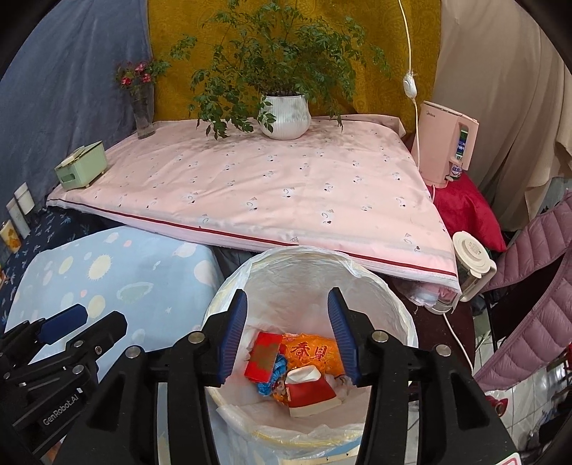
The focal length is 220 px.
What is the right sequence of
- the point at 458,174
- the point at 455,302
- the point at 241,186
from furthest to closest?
the point at 458,174, the point at 241,186, the point at 455,302

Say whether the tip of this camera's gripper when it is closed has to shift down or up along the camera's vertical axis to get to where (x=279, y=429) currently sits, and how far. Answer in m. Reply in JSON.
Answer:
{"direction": "down", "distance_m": 0.139}

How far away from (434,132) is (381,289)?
19.21 inches

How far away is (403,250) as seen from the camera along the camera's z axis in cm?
27.8

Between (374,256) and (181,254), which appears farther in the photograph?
(181,254)

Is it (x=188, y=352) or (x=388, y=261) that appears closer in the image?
(x=188, y=352)

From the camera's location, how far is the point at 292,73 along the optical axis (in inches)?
16.33

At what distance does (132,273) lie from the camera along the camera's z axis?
299 mm

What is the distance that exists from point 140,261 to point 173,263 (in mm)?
71

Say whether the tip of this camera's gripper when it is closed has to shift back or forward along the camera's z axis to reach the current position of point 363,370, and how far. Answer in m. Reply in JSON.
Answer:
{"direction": "back", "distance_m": 0.066}

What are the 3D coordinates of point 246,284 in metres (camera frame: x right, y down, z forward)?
(-0.052, 0.056, 0.275)

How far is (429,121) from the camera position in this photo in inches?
17.47

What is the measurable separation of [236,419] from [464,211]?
709 millimetres

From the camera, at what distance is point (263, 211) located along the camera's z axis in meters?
0.35

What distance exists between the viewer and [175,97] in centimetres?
82.7

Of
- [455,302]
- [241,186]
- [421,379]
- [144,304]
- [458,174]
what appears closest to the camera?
[421,379]

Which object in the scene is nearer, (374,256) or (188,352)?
(188,352)

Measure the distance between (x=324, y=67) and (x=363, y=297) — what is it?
627 mm

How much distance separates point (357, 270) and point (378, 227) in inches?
3.19

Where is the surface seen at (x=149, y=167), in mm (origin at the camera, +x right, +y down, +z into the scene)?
(-398, -211, 527)

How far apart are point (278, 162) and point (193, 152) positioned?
275 mm

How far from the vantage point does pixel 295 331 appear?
409mm

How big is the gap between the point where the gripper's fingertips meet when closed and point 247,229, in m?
0.20

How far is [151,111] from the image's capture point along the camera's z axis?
0.82 metres

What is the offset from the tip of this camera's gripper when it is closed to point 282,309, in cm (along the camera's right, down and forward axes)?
(-1.0, 8.3, 24.4)

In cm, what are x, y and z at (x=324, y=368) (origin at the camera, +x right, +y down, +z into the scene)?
(6.4, 22.4, 33.8)

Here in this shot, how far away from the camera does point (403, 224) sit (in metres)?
0.32
